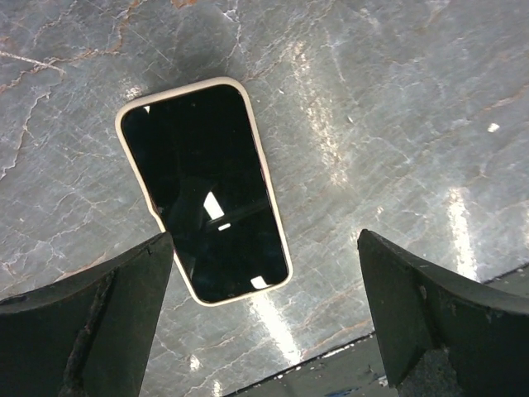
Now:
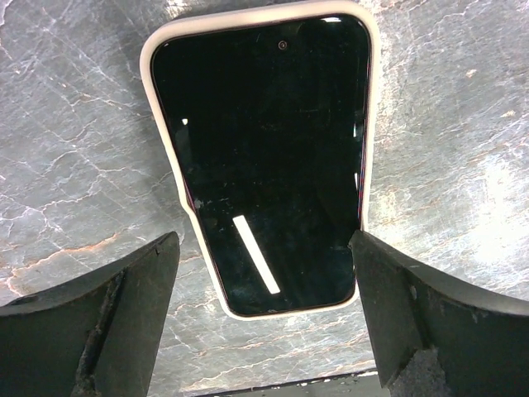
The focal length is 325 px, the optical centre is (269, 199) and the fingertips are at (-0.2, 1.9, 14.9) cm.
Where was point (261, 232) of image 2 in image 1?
[206, 226]
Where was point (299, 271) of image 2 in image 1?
[242, 256]
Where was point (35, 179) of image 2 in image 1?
[45, 217]
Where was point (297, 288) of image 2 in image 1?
[245, 271]
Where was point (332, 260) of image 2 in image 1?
[264, 244]
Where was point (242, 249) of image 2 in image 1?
[196, 242]
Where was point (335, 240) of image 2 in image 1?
[261, 227]
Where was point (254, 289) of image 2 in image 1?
[212, 276]
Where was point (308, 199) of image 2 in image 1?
[232, 197]
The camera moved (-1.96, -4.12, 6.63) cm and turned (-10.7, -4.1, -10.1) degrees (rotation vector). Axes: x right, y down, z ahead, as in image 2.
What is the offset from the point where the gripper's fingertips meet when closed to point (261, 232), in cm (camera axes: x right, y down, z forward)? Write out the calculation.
Same point in image 1: (206, 226)
Lens distortion: small
With the camera's turn undone = (206, 226) rotated by (10.7, 4.1, 10.1) degrees = (231, 156)
Shift in y = 156 - 232 = -76 px
Pixels from centre = 156 - 199 = -43 px
Depth = (focal length × move down - pixels from centre × move ahead) / shift = (325 × (-4.12) - (-43) × 6.63) / (-76) = (-1339 - (-285.09)) / (-76) = -1053.91 / (-76) = 13.9 cm
Right of the camera = (x - centre x) × depth / focal length = (261 - 269) × 13.9 / 325 = -0.3 cm
Down from the camera = (y - centre y) × depth / focal length = (232 - 199) × 13.9 / 325 = 1.4 cm
Offset = (right, down, depth) - fingertips = (-0.3, 1.4, 13.9) - (-0.2, 1.9, 14.9) = (-0.1, -0.5, -1.0) cm
Between the fingers? maybe
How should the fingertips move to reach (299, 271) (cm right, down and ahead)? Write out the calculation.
Same point in image 1: (242, 256)
Lens distortion: small
With the camera's turn undone = (242, 256) rotated by (10.7, 4.1, 10.1) degrees = (261, 191)
Shift in y = 191 - 271 = -80 px
Pixels from centre = 191 - 199 = -8 px
Depth = (focal length × move down - pixels from centre × move ahead) / shift = (325 × (-4.12) - (-8) × 6.63) / (-80) = (-1339 - (-53.04)) / (-80) = -1285.96 / (-80) = 16.1 cm
Right of the camera = (x - centre x) × depth / focal length = (299 - 269) × 16.1 / 325 = 1.5 cm
Down from the camera = (y - centre y) × depth / focal length = (271 - 199) × 16.1 / 325 = 3.6 cm
Offset = (right, down, depth) - fingertips = (1.5, 3.6, 16.1) - (-0.2, 1.9, 14.9) = (1.7, 1.7, 1.2) cm
Between the fingers? no
